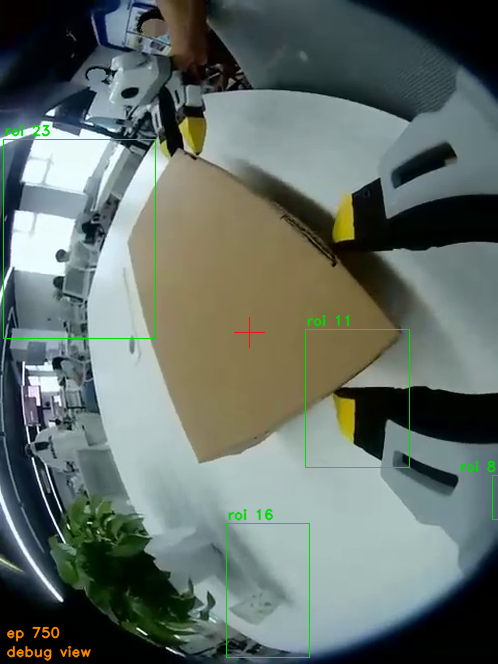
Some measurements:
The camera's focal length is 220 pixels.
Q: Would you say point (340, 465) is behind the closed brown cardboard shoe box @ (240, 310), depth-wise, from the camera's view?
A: yep
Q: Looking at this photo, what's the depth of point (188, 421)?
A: Somewhere near 158 mm.
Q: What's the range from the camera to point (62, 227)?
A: 3551 mm or so.
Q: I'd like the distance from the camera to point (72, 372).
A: 2248 mm from the camera.
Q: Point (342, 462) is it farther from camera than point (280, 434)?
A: nope
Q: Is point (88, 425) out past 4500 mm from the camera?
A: nope
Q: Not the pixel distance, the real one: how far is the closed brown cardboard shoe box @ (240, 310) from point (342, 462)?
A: approx 161 mm
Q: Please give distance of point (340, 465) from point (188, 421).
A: Looks like 141 mm.
